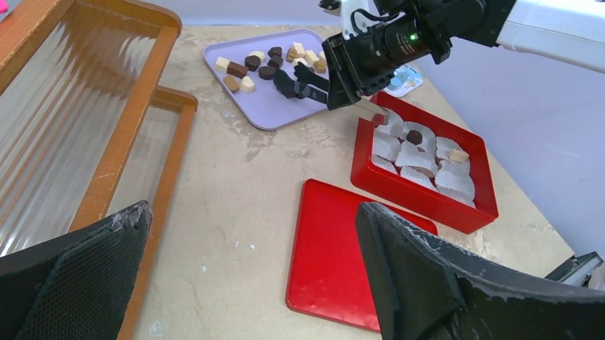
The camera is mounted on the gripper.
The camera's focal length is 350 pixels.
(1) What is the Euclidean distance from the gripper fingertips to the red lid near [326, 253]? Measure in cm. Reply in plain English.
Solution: The straight-line distance between the gripper tips and the red lid near [326, 253] is 37.2 centimetres.
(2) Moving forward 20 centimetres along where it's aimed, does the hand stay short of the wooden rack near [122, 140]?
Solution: No.
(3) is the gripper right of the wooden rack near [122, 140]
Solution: Yes.
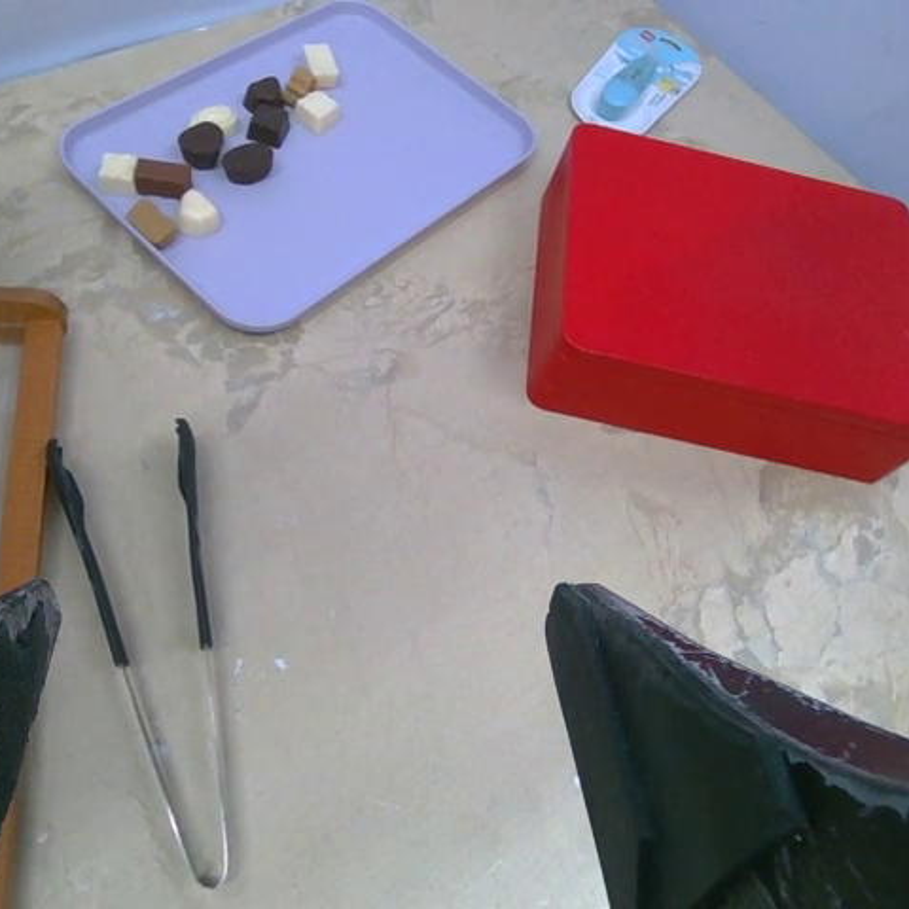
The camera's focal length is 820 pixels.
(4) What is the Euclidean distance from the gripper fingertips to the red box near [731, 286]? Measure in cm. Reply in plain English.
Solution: The straight-line distance between the gripper tips and the red box near [731, 286] is 44.6 centimetres.
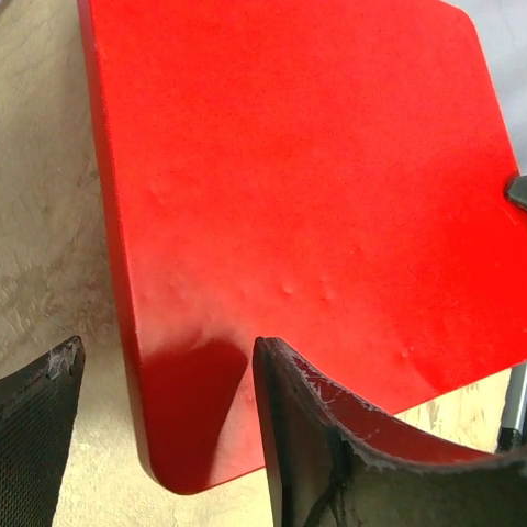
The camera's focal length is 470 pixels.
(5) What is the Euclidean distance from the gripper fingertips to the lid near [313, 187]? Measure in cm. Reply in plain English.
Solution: The straight-line distance between the gripper tips and the lid near [313, 187] is 8.0 centimetres.
